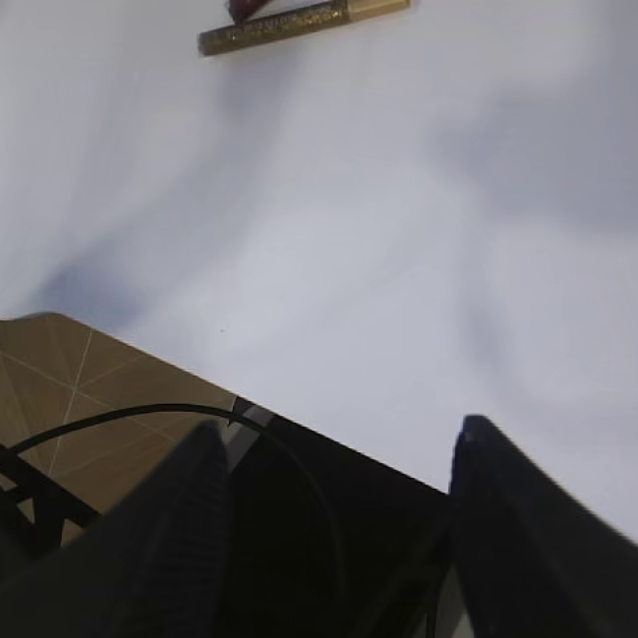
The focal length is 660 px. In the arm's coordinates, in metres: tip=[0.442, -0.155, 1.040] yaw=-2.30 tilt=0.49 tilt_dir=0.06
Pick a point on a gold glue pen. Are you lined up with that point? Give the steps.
Gold glue pen: pixel (248, 37)
Spot straight below the gripper: (490, 304)
Offset right in the picture ≈ -0.142 m
Offset up in the picture ≈ 0.152 m
Picture right, in the arm's axes = (cos(yaw), sin(yaw)) = (cos(-2.30), sin(-2.30)) = (-0.666, -0.746)
Picture up, in the arm's axes = (-sin(yaw), cos(yaw)) = (0.746, -0.666)
Move = offset right · picture right + offset up · picture up = -0.142 · (-0.666, -0.746) + 0.152 · (0.746, -0.666) = (0.208, 0.005) m
Goal = tip + move = (0.442, -0.155) + (0.208, 0.005) = (0.650, -0.150) m
Length of the move = √(0.208² + 0.005²) = 0.208 m
Lined up (within 0.02 m)? 0.208 ≥ 0.02, so no
